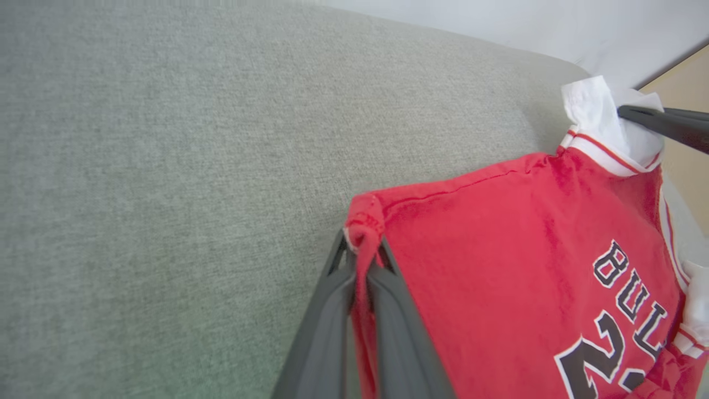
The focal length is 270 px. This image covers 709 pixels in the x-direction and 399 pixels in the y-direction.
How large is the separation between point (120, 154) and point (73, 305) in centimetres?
6.2

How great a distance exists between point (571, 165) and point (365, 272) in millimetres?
220

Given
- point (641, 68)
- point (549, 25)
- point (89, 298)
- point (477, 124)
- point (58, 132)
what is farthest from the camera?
point (641, 68)

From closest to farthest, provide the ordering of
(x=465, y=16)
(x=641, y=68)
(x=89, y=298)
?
(x=89, y=298), (x=465, y=16), (x=641, y=68)

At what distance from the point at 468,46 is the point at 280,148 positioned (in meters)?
0.28

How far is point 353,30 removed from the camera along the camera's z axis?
9.16 inches

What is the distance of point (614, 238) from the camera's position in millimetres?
209

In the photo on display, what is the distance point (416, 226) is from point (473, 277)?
3.9cm

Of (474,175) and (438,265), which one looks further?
(474,175)

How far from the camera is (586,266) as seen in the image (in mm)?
182

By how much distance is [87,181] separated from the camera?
10.7 cm

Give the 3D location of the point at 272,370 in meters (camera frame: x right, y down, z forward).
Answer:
(-0.030, 0.067, 0.101)

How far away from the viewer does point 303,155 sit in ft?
0.48

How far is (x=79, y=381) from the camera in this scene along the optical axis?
0.264 ft

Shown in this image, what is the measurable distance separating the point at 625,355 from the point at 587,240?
0.247 feet

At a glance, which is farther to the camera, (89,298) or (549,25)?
(549,25)

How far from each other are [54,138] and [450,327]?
19.1 centimetres

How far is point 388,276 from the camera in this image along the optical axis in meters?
0.08

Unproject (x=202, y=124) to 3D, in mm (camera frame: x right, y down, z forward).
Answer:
(-76, -33, 136)

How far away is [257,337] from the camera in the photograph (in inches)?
4.08

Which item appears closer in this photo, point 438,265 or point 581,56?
point 438,265

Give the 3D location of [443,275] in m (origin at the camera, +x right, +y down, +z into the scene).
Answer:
(0.044, 0.042, 0.135)

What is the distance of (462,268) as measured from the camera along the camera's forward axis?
0.464 ft
